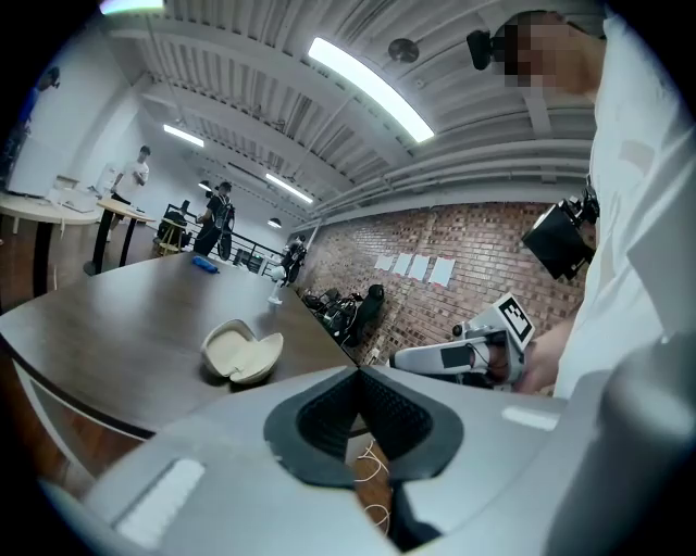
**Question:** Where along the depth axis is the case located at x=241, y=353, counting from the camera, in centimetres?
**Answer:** 28.5 cm.

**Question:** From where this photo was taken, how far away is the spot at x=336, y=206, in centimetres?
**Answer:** 382.9 cm.

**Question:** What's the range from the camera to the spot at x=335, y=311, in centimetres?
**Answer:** 173.5 cm.

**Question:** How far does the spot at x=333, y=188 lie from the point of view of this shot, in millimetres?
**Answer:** 3091 mm.

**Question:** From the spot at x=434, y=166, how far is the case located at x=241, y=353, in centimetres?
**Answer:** 246.8 cm.

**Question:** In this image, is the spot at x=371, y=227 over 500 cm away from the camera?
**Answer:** No.

